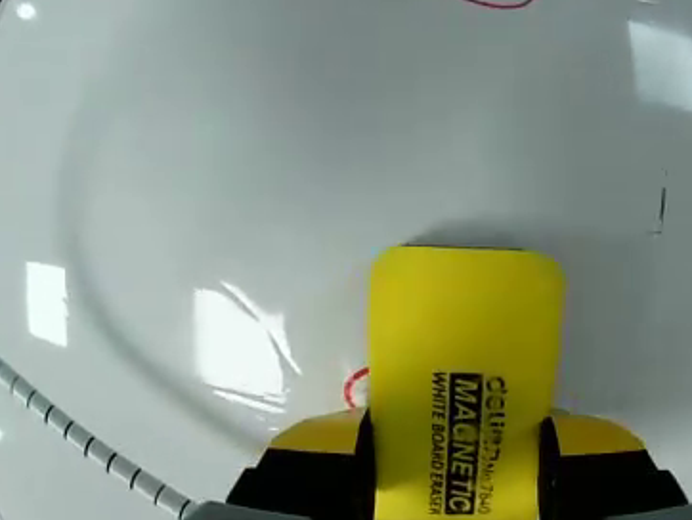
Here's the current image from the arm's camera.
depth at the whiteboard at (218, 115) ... 5.5 inches
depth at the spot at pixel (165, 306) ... 5.6 inches
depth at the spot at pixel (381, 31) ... 5.0 inches
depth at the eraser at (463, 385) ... 3.4 inches
